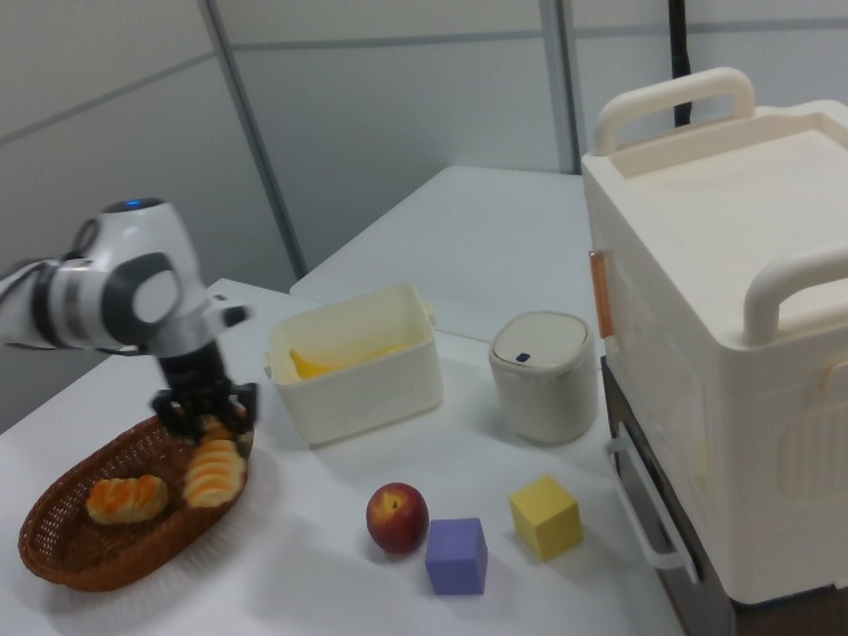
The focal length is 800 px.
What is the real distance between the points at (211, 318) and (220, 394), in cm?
10.5
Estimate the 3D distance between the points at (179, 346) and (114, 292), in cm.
14.0
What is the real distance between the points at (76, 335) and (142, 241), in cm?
12.0
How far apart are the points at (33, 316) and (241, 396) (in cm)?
26.6
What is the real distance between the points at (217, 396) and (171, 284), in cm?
18.7
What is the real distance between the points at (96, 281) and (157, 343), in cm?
14.0
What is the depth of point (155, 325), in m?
0.85
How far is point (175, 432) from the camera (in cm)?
103.9
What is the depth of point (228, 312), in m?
0.97
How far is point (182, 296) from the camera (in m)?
0.92
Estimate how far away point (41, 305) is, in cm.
82.9
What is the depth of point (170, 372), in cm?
96.2
